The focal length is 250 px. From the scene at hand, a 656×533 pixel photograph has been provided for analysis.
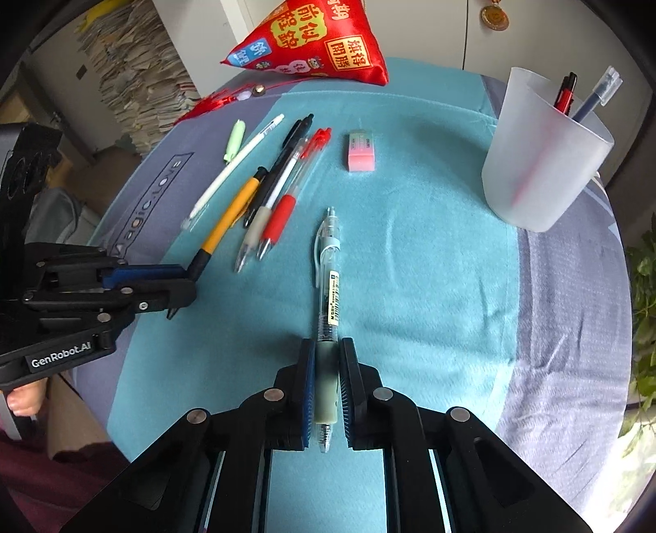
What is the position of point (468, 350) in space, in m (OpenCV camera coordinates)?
(0.075, 0.037, 0.114)

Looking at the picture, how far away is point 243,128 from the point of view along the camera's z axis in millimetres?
221

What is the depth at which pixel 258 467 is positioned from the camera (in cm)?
4.9

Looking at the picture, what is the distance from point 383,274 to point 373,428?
89mm

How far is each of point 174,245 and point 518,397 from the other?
0.258 meters

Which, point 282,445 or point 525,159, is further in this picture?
point 525,159

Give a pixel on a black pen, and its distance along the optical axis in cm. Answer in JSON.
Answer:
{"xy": [283, 163], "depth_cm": 18.6}

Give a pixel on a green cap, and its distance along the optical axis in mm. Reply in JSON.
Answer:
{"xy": [234, 139], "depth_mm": 210}

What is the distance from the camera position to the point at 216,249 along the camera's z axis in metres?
0.169

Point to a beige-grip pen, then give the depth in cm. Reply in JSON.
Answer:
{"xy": [262, 213], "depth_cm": 16.4}

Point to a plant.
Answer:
[644, 295]

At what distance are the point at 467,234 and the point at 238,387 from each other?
0.167m

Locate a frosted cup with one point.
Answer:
(540, 156)

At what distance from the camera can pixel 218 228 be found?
0.168 metres

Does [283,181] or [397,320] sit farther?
[283,181]

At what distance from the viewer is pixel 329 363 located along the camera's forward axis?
4.68 inches

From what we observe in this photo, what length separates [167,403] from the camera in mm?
130

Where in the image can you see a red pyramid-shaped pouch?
(315,41)

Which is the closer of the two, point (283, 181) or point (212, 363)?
point (212, 363)

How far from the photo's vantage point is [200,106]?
28.4cm

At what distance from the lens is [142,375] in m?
0.140

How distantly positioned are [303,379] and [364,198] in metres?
0.126

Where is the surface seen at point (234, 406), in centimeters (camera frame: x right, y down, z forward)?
(-5.2, 7.1, 12.4)
